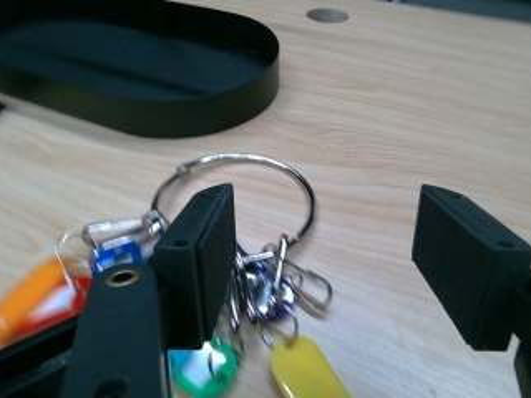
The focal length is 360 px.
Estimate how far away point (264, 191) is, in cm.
21.1
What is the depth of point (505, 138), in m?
0.261
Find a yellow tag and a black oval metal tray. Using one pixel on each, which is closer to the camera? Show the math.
Yellow tag: at (306, 377), depth ≈ 13.4 cm
Black oval metal tray: at (156, 68), depth ≈ 30.8 cm
Compare the depths: 13.4 < 30.8
Closer to the camera: yellow tag
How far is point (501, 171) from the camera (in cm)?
23.4
